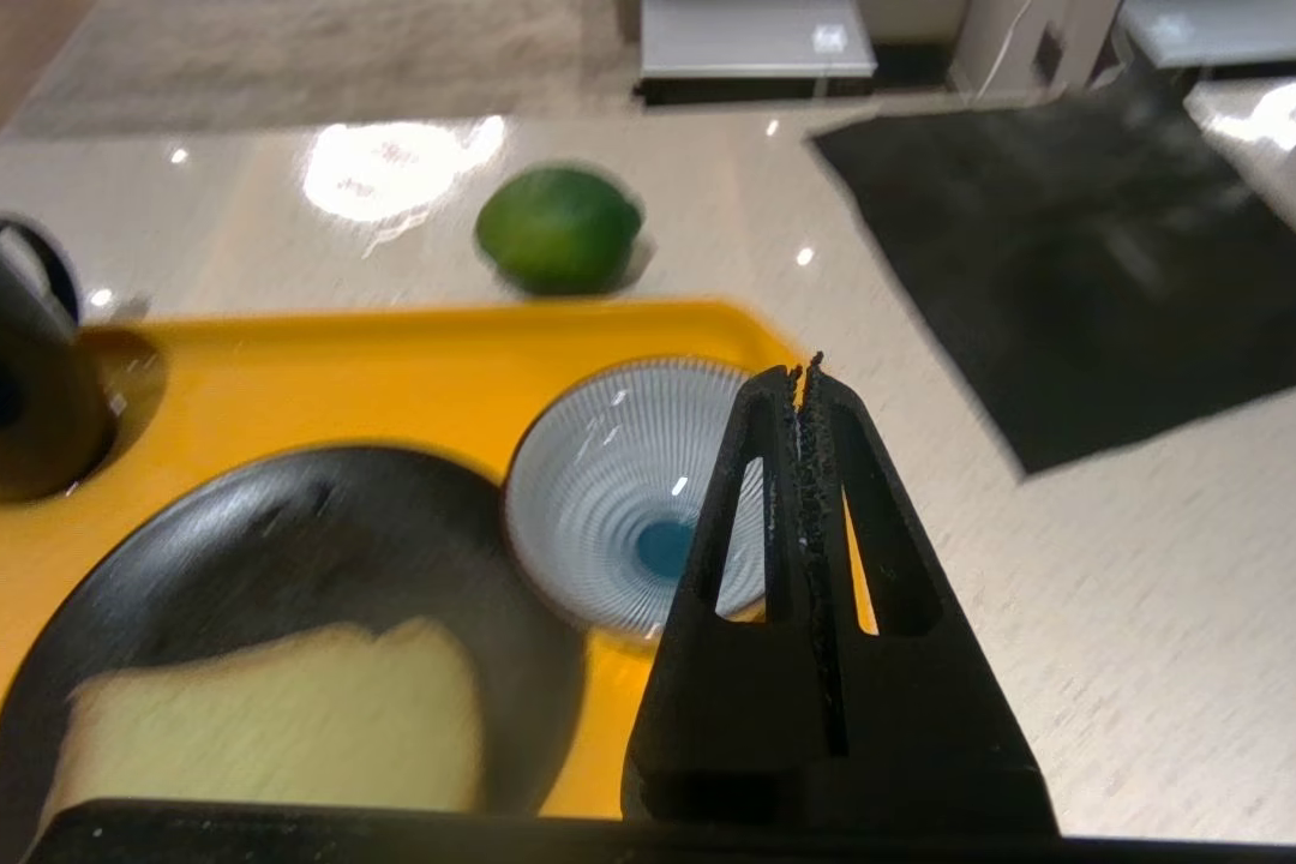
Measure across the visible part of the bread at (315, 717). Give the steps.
Actual span ~ 13.6 cm
Opposite edges: (71, 723), (480, 713)
Span in the image = sqrt((480 - 71)**2 + (723 - 713)**2) = 409 px
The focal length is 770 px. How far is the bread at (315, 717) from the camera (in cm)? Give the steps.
Distance from the camera = focal length * actual span / span in the image = 770 * 13.6 / 409 = 25.6 cm
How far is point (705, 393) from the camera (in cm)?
31.1
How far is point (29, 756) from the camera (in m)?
0.264
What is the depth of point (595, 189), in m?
0.383
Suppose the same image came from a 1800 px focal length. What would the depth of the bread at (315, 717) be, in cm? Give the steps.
Distance from the camera = focal length * actual span / span in the image = 1800 * 13.6 / 409 = 59.9 cm
